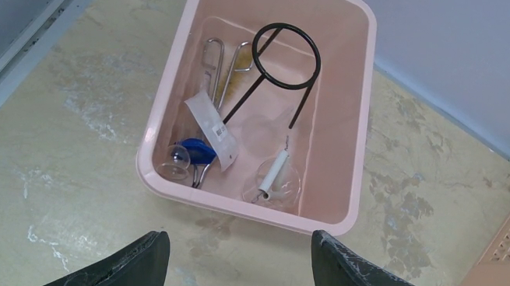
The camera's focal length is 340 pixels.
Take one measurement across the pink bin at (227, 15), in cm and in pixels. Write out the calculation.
Physical size ≈ 21.7 cm
Opposite edges: (156, 96), (367, 116)
Apparent size = √((367 - 156)² + (116 - 96)²) = 212 px
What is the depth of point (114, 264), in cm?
10.0
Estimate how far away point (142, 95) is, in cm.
43.5
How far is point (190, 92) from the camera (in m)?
0.439
